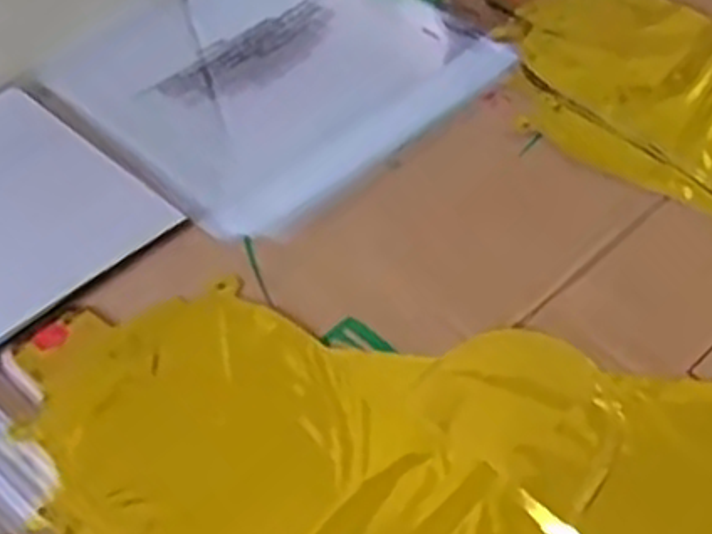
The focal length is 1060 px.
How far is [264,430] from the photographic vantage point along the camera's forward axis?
480 mm

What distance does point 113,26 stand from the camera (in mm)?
737

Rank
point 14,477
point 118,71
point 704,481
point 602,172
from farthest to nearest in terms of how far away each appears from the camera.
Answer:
point 118,71
point 602,172
point 14,477
point 704,481

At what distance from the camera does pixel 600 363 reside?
1.590 ft

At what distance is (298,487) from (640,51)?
349mm

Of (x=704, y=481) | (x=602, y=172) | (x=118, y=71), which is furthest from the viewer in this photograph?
(x=118, y=71)

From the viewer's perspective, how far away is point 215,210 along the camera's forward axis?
22.72 inches

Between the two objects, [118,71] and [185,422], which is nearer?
[185,422]

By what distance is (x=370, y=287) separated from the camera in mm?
528

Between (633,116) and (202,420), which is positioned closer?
(202,420)

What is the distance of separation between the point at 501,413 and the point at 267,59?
29.6 centimetres

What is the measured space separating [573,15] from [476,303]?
245mm

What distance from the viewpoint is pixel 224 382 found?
500 millimetres

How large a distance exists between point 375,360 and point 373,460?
5.2cm

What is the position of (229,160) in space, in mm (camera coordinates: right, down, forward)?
(-67, -58, 601)

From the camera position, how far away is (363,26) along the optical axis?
2.217 ft

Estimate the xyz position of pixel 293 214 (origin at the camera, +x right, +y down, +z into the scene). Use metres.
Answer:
(-0.032, -0.028, 0.570)

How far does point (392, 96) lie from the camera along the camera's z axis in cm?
62.6

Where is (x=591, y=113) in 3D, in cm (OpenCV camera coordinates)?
(13.4, -8.8, 59.4)

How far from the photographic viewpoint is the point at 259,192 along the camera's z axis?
1.909 feet

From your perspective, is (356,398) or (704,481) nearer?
(704,481)

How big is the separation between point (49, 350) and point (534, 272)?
0.765 ft

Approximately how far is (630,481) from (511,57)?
0.291m
